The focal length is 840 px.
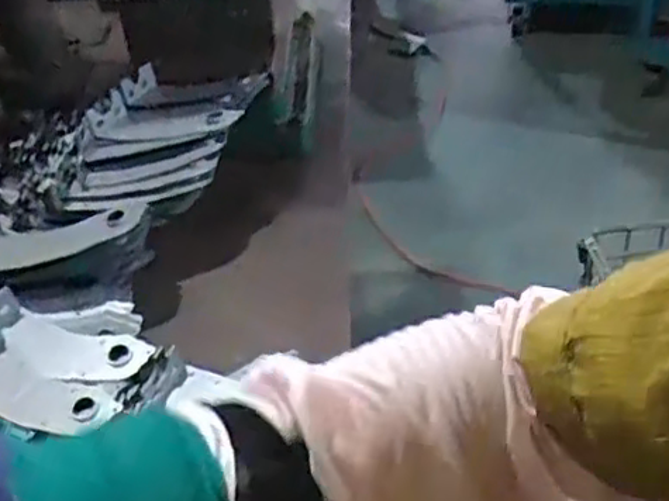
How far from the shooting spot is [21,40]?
118.4 cm

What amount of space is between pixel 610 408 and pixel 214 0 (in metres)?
0.99

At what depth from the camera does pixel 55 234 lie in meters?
0.93

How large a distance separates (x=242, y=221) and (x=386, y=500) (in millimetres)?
797

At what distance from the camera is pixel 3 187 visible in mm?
1012

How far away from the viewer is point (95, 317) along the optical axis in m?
0.90

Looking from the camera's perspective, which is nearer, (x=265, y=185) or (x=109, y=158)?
(x=109, y=158)

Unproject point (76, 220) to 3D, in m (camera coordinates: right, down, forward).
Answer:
(-0.286, -0.034, 0.945)

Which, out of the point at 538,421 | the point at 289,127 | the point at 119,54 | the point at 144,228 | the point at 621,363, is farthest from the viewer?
the point at 119,54

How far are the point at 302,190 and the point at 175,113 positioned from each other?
20.4cm

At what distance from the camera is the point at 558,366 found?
0.34 meters

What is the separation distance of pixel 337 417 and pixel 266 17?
0.98m

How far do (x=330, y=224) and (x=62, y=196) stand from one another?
38.7 centimetres

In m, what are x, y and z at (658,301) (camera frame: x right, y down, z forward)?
(0.118, 0.019, 0.303)

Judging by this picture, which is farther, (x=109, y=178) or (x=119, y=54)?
(x=119, y=54)

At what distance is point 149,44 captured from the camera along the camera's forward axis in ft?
4.20

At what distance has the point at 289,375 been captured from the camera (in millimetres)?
313

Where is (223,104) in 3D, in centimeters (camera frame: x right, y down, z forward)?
(-13.9, -18.2, 105.7)

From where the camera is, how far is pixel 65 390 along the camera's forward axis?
2.688ft

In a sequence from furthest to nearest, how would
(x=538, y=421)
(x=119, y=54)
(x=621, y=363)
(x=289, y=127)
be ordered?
(x=119, y=54)
(x=289, y=127)
(x=538, y=421)
(x=621, y=363)

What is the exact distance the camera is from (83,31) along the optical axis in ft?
4.90
